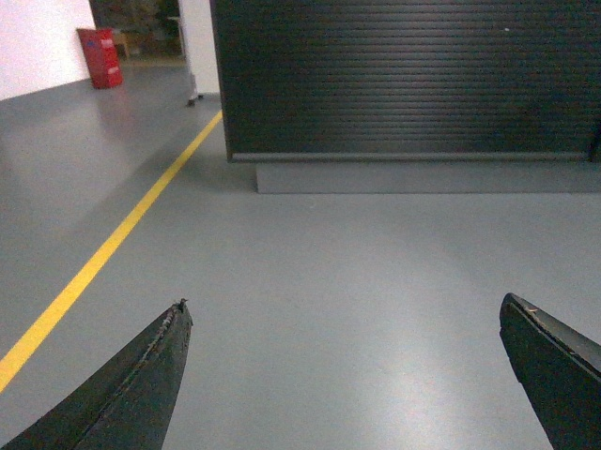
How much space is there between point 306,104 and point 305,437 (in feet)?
3.021

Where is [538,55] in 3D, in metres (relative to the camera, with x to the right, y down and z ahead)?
(0.659, -0.510, 1.082)

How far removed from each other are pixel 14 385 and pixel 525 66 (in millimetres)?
1445

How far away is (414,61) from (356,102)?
0.201 meters

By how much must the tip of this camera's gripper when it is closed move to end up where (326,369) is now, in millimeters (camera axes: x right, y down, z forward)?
(22, 233, 596)

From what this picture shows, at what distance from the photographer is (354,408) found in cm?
63.0

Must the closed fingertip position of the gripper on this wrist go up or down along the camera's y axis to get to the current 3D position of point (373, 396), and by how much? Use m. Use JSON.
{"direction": "down", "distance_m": 0.262}

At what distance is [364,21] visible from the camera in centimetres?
105.2

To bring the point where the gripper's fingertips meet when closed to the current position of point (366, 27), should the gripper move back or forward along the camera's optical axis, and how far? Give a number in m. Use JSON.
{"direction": "forward", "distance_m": 0.956}

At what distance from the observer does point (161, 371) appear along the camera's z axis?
8.3 cm

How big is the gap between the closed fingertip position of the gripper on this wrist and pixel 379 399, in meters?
0.615

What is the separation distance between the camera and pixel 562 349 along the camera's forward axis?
7.6 centimetres

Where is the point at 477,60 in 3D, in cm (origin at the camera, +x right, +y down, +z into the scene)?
(48.7, -50.0, 109.2)

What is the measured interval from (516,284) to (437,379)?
0.384 metres

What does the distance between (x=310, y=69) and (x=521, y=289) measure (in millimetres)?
829

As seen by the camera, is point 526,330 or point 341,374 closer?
point 526,330

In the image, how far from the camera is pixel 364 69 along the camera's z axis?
1114 mm

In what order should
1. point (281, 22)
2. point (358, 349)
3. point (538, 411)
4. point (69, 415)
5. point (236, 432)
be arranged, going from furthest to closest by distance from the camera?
1. point (281, 22)
2. point (358, 349)
3. point (236, 432)
4. point (538, 411)
5. point (69, 415)

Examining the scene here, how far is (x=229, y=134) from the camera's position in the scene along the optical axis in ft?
3.965

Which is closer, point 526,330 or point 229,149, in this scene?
point 526,330

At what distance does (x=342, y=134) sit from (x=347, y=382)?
2.592ft

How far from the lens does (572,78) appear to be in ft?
3.655

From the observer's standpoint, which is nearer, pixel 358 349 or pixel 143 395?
pixel 143 395

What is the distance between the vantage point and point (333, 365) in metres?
0.704

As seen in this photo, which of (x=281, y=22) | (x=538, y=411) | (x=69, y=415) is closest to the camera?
(x=69, y=415)

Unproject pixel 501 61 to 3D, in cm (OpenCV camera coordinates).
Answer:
(55.6, -49.6, 108.7)

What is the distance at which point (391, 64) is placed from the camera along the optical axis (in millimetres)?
1103
